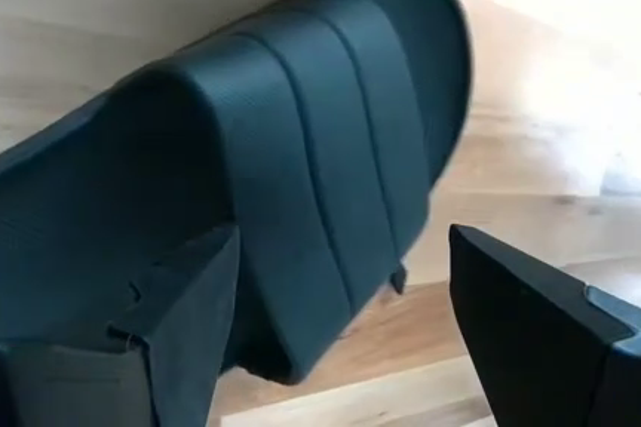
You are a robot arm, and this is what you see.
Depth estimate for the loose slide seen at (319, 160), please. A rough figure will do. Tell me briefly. The camera is 122 millimetres from the loose slide seen at (319, 160).
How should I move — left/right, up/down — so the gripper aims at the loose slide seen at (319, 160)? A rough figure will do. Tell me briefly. Approximately 7 millimetres left and 15 millimetres up.
